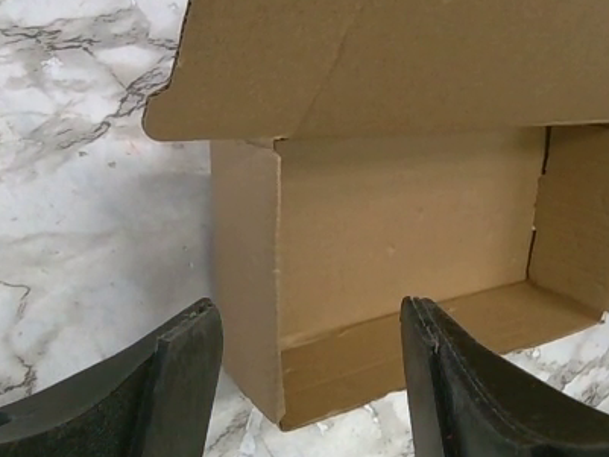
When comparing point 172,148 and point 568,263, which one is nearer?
point 172,148

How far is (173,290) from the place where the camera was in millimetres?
231

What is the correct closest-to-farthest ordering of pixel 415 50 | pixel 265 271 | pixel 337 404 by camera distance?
pixel 415 50 < pixel 265 271 < pixel 337 404

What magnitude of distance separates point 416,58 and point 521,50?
0.118 ft

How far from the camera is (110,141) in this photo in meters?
0.23

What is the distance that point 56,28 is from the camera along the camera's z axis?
223 millimetres

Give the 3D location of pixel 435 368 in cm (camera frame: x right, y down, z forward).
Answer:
(2.2, 2.4, 10.0)

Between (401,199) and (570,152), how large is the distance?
95mm

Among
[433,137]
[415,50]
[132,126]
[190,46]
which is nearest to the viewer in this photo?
[190,46]

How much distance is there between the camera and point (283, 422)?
202mm

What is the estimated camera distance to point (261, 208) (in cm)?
18.3

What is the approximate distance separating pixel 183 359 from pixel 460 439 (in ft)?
0.17

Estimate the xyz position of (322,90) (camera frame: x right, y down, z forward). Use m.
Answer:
(0.005, -0.035, 0.154)

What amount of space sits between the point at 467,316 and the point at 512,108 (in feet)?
0.37

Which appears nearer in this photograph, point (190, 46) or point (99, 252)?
point (190, 46)

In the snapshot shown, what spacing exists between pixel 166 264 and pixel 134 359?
0.13m

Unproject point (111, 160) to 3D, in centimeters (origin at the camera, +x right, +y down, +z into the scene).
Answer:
(-7.2, -2.5, 22.6)

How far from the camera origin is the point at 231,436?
234 mm

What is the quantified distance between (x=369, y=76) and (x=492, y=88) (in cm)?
5.1

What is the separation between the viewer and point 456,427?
0.08m

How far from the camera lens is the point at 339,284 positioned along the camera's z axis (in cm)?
25.5

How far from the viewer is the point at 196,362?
0.12 m

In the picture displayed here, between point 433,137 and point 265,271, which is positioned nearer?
point 265,271
